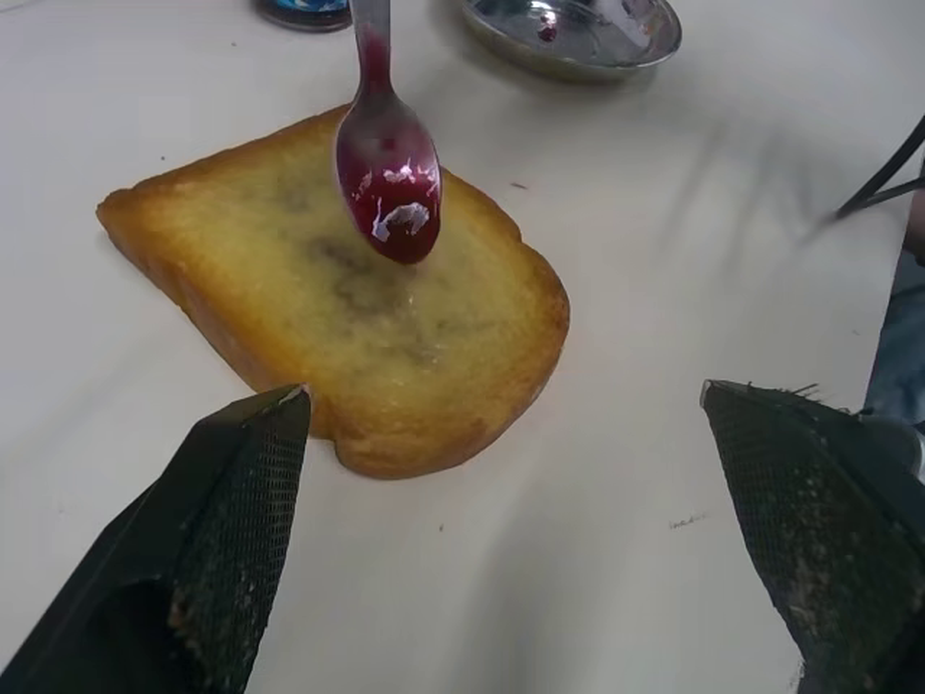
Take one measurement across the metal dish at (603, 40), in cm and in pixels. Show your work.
True size ≈ 11.2 cm
Edge pixels: (483, 40), (680, 40)
Size in pixels = 680 - 483 = 197 px
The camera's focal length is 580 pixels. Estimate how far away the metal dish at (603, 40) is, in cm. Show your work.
Distance = focal length · true size / size in pixels = 580 · 11.2 / 197 = 33.0 cm
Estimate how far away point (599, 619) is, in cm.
15.3
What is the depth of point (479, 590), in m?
0.151
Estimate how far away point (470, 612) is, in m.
0.148
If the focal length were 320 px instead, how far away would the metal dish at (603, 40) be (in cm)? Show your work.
Distance = focal length · true size / size in pixels = 320 · 11.2 / 197 = 18.2 cm
